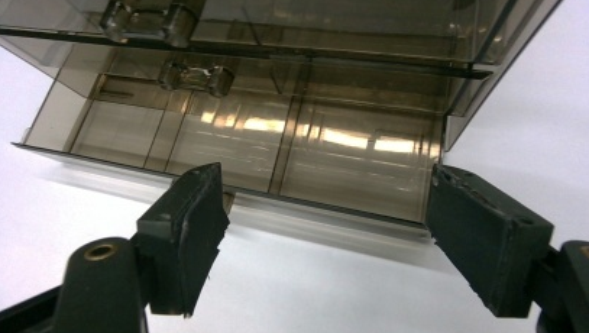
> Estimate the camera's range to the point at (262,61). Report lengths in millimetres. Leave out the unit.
120
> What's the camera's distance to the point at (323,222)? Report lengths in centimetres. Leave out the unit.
15.9
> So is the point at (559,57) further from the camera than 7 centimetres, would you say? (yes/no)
Yes
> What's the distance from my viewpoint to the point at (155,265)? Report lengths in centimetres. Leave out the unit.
6.4
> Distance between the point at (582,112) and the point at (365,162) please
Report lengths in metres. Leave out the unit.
0.106
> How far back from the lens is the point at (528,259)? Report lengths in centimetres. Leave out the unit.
6.5
